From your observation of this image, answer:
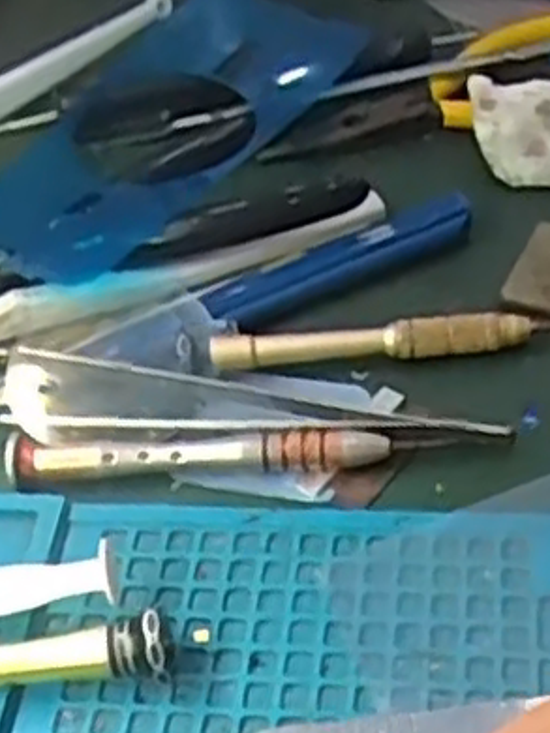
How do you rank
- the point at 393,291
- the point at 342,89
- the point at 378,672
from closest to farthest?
the point at 378,672
the point at 393,291
the point at 342,89

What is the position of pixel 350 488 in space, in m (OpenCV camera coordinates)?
(0.019, 0.030, 0.280)

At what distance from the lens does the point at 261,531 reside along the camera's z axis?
270 millimetres

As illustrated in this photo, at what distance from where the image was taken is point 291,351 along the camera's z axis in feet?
0.993

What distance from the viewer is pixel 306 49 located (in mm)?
388

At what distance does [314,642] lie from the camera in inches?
9.76

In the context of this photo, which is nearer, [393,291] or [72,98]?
[393,291]

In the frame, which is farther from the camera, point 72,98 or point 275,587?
point 72,98

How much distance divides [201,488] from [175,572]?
0.026m

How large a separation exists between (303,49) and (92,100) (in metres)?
0.070

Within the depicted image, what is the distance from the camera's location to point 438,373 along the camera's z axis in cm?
30.3

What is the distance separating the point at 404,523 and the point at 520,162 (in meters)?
0.138

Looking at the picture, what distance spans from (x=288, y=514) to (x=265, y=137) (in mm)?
143

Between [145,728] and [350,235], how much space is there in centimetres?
15.9

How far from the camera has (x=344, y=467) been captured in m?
0.281

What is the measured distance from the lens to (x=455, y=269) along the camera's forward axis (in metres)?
0.332

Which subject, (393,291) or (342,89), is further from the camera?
(342,89)

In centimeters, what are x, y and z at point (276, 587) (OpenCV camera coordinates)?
(0.0, 5.1, 25.9)

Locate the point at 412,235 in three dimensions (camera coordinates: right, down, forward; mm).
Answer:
(40, -38, 332)

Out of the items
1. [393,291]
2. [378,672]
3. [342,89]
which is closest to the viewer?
[378,672]

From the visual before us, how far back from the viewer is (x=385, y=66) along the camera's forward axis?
0.381 metres

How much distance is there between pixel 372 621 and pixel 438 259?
4.81 inches

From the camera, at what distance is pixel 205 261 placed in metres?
0.327
